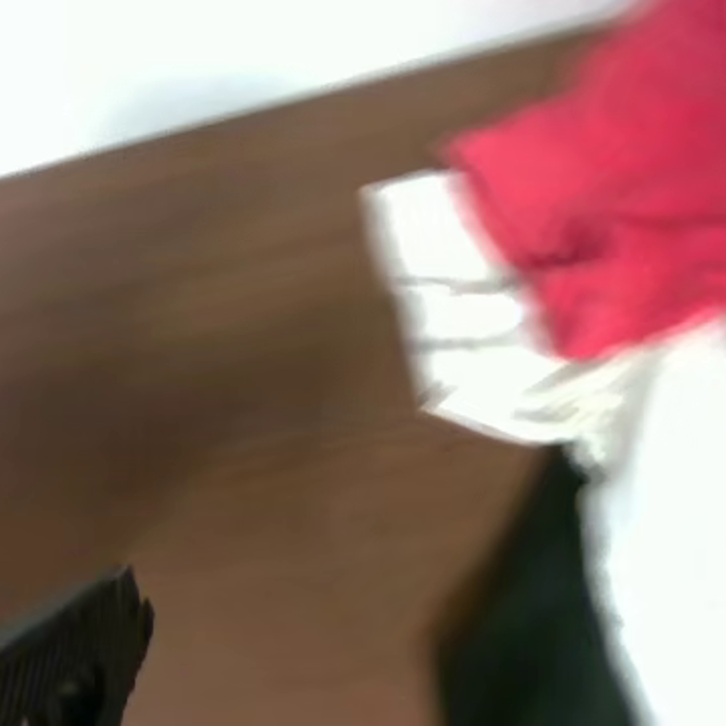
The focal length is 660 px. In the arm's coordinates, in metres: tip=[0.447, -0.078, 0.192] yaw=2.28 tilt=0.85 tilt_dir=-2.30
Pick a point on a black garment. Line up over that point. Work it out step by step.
Black garment: pixel (523, 666)
Spot straight below the gripper: (510, 630)
Gap right in the image ≈ 0.005 m
Gap up in the image ≈ -0.014 m
Image right, in the arm's axes = (cos(yaw), sin(yaw)) = (cos(2.28), sin(2.28)) = (-0.651, 0.759)
Image up, in the arm's axes = (-sin(yaw), cos(yaw)) = (-0.759, -0.651)
Move = gap right × image right + gap up × image up = 0.005 × (-0.651, 0.759) + (-0.014) × (-0.759, -0.651) = (0.007, 0.013) m
New position = tip + move = (0.447, -0.078) + (0.007, 0.013) = (0.454, -0.065) m
Length of the move = √(0.007² + 0.013²) = 0.015 m
Lined up already (within 0.02 m)? 0.015 < 0.02, so yes
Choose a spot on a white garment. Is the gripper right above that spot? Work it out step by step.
White garment: pixel (694, 525)
Spot straight below the gripper: (510, 630)
Gap right in the image ≈ 0.076 m
Gap up in the image ≈ 0.039 m
Image right, in the arm's axes = (cos(yaw), sin(yaw)) = (cos(2.28), sin(2.28)) = (-0.651, 0.759)
Image up, in the arm's axes = (-sin(yaw), cos(yaw)) = (-0.759, -0.651)
Move = gap right × image right + gap up × image up = 0.076 × (-0.651, 0.759) + 0.039 × (-0.759, -0.651) = (-0.079, 0.032) m
New position = tip + move = (0.447, -0.078) + (-0.079, 0.032) = (0.368, -0.046) m
Length of the move = √((-0.079)² + 0.032²) = 0.085 m
Lined up (within 0.02 m)? 0.085 ≥ 0.02, so no
